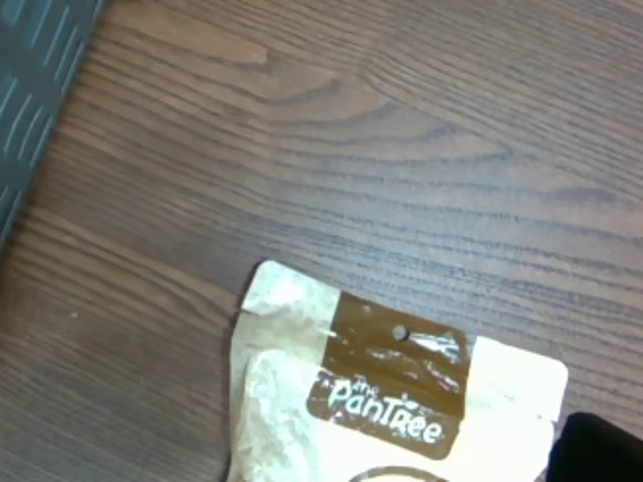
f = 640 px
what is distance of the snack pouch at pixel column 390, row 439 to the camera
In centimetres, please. Approximately 31.3cm.
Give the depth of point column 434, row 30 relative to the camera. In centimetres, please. Estimated at 34.3cm.
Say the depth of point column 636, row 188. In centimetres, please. Point column 636, row 188 sits about 35.3cm away.
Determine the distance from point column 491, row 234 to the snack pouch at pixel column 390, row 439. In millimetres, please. I get 114mm.
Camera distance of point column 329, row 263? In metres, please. About 0.330m from the camera.
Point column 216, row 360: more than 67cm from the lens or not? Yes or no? no
